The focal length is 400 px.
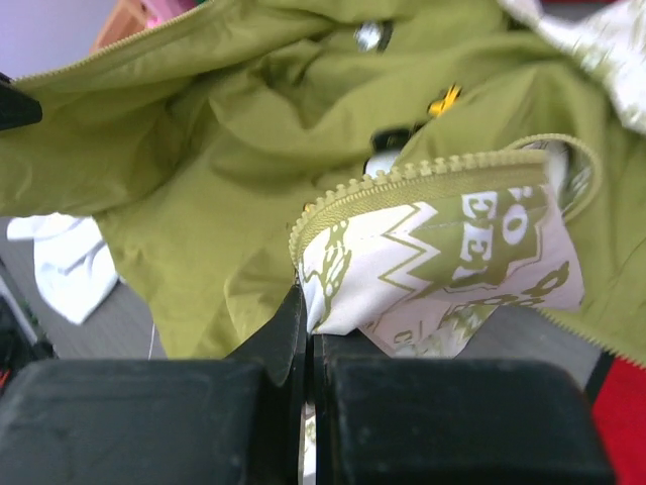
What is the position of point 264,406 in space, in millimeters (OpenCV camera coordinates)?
(-6, 18, 44)

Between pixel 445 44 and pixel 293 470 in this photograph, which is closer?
pixel 293 470

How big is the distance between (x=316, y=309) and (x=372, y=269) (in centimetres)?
1.7

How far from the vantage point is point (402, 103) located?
0.326 meters

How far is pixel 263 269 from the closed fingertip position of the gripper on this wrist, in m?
0.212

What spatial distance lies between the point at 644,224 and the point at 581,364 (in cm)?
10.3

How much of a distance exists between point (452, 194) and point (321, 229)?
0.103 ft

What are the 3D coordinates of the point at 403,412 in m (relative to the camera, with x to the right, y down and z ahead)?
(0.007, 0.013, 0.032)

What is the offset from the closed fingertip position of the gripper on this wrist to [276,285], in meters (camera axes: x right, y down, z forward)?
(-0.034, 0.016, 0.199)

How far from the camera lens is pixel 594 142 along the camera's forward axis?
0.251 m

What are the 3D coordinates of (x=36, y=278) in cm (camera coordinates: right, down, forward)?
(-38.2, 4.3, 53.4)

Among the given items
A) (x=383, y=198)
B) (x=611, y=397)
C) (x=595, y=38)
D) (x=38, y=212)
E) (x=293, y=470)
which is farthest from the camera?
(x=38, y=212)

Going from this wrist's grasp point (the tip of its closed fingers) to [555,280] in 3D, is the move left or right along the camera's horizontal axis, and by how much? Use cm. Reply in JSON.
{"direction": "right", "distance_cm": 7.5}

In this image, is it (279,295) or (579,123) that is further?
(279,295)

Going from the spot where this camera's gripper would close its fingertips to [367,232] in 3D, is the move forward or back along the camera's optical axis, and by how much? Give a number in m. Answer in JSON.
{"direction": "back", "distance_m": 0.060}

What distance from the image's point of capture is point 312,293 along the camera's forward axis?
0.311 ft

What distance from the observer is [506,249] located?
0.103 metres

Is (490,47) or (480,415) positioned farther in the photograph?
(490,47)

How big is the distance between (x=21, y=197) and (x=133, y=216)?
0.131 m

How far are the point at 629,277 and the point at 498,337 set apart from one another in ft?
0.305

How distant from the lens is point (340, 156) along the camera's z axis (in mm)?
343

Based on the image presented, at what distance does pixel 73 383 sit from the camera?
33 millimetres

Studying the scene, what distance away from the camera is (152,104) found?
0.353m

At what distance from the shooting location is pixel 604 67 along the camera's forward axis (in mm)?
266

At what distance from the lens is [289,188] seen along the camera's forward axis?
0.372 m

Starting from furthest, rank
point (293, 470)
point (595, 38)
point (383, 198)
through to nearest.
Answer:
1. point (595, 38)
2. point (383, 198)
3. point (293, 470)

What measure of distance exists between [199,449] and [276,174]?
0.351m
